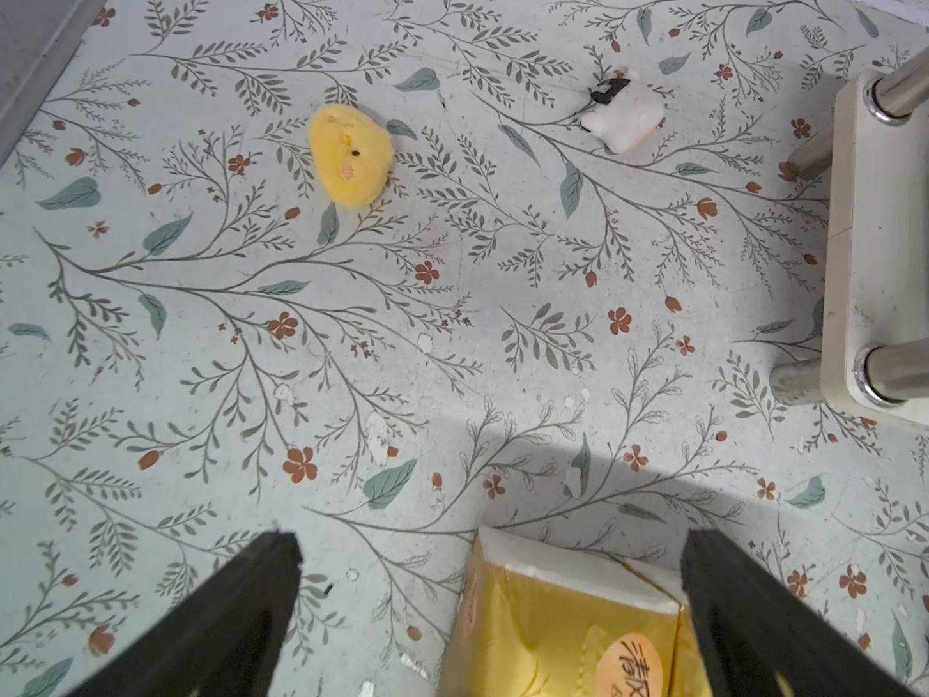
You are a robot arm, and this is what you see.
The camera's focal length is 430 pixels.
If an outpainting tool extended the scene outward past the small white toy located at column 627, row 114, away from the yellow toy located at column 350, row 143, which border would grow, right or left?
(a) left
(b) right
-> b
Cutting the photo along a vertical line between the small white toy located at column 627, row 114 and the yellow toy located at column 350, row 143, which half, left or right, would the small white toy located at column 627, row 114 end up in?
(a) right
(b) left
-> a
